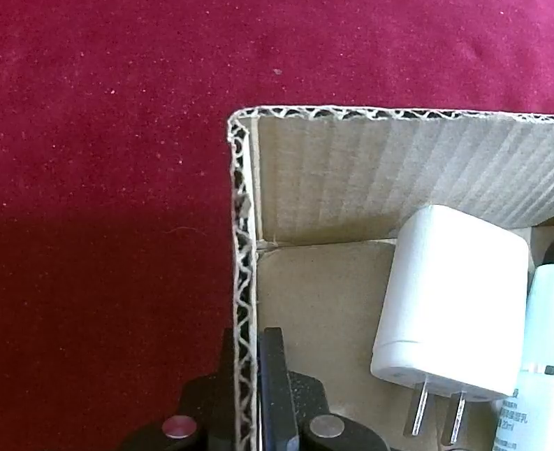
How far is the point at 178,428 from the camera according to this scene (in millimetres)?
78

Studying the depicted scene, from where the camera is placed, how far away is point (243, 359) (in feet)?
0.292

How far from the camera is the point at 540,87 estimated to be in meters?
0.225

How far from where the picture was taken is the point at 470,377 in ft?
0.390

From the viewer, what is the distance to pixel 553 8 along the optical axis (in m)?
0.245

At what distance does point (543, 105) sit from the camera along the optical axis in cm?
22.1

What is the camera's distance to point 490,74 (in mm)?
233

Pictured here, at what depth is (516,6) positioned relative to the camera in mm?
248
